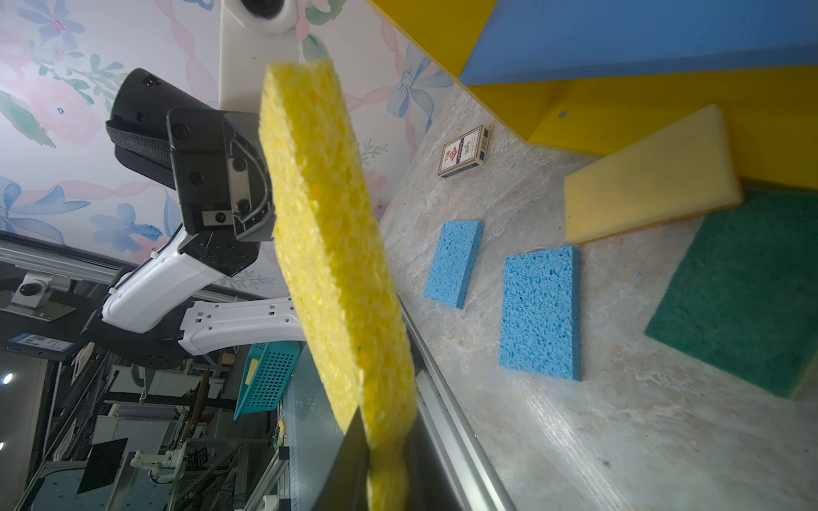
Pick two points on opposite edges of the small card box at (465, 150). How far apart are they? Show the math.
True size ≈ 9.0 cm
Edge pixels: (440, 159), (489, 142)
Size in pixels = √((489 − 440)² + (159 − 142)²) = 52 px
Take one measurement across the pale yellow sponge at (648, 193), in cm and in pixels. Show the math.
True size ≈ 7.1 cm
Edge pixels: (636, 143), (657, 224)
Size in pixels = √((657 − 636)² + (224 − 143)²) = 84 px
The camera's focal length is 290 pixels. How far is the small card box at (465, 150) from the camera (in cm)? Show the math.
Depth = focal length × true size / size in pixels = 290 × 9.0 / 52 = 50.2 cm
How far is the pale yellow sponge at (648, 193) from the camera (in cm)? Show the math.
Depth = focal length × true size / size in pixels = 290 × 7.1 / 84 = 24.5 cm
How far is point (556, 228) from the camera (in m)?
0.322
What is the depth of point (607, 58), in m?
0.174
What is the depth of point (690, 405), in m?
0.203
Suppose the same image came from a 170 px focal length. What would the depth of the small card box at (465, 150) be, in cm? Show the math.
Depth = focal length × true size / size in pixels = 170 × 9.0 / 52 = 29.4 cm
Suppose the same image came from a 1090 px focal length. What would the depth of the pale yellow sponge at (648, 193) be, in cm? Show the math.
Depth = focal length × true size / size in pixels = 1090 × 7.1 / 84 = 92.1 cm
